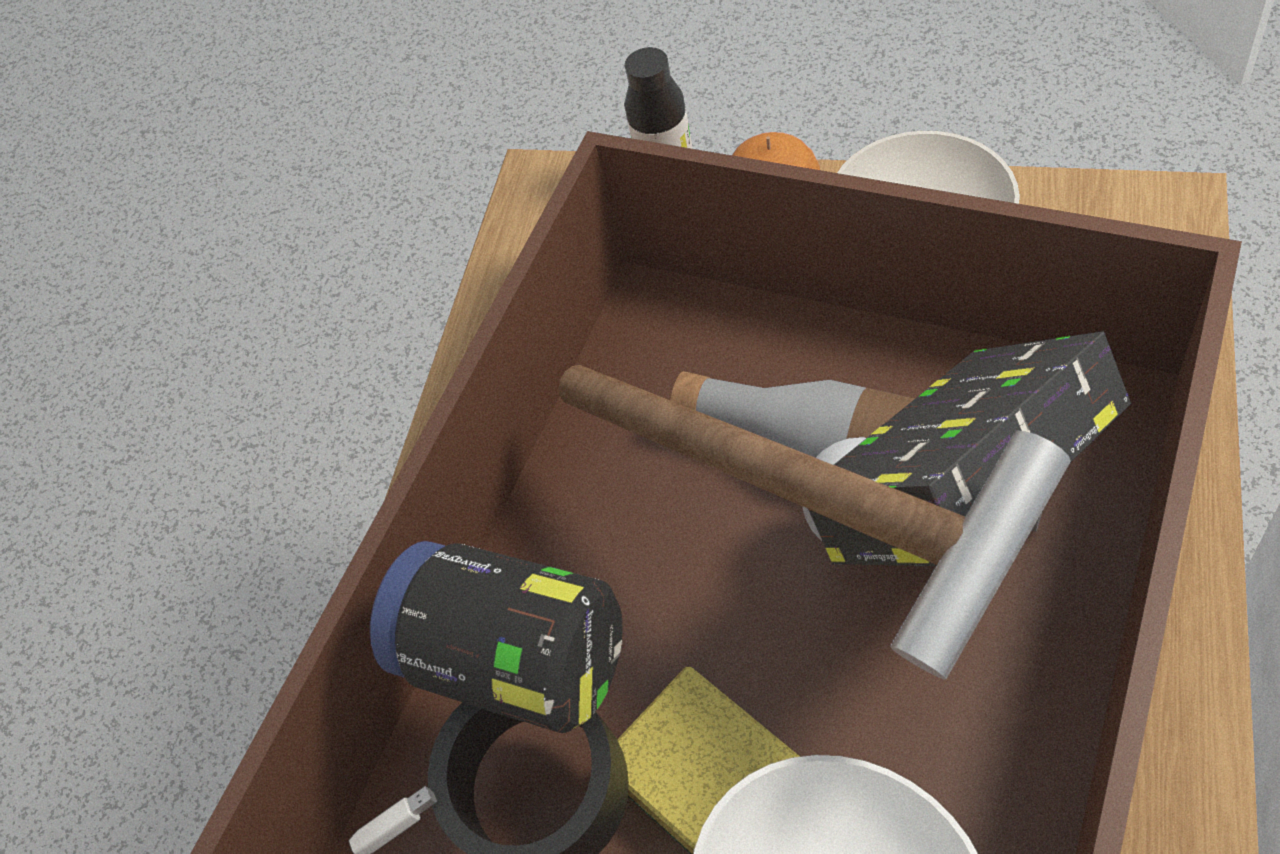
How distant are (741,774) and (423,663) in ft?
0.596

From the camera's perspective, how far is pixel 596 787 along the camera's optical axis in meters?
0.639

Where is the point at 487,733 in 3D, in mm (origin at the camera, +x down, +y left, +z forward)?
(166, 83, 695)

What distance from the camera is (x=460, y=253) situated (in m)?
1.898

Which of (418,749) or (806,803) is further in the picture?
(418,749)

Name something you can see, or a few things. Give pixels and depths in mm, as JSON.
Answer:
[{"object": "jar", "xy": [498, 633], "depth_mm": 605}]

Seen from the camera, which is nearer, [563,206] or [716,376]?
[563,206]

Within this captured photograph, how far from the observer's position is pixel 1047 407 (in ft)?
2.076

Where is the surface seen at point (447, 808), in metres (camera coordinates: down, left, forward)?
(0.193, 0.097, 0.648)

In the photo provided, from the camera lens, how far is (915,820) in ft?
1.949

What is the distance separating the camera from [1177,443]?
0.658 m

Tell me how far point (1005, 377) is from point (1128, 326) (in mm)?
163

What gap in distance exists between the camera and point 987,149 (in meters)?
0.890

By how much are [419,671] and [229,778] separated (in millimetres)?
988

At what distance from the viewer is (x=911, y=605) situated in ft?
2.451

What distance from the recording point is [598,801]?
63.6 centimetres

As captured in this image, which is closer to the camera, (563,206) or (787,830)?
(787,830)

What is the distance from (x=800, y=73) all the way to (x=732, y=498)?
1343 millimetres
